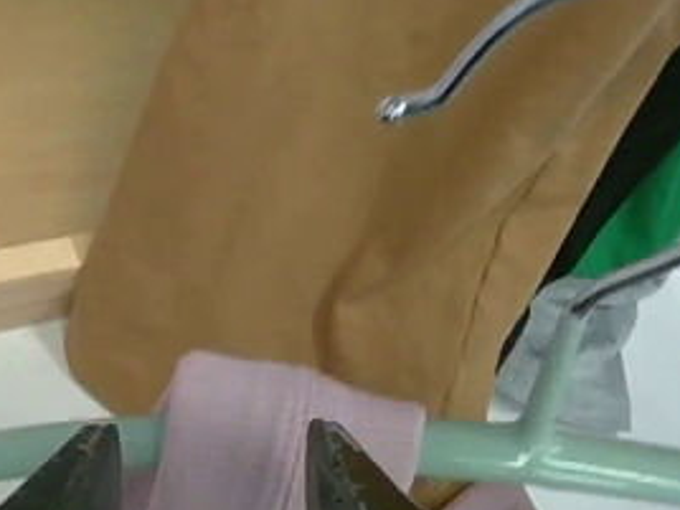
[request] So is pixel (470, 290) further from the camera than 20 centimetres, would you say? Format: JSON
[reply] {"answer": true}
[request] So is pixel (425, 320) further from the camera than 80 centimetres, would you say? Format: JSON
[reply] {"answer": false}
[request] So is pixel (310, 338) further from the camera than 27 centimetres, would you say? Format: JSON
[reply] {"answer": true}
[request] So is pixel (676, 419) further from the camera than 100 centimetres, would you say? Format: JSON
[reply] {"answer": false}
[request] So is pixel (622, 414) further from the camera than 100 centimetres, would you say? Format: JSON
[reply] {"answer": false}
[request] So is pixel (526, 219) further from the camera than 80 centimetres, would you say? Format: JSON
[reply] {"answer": false}
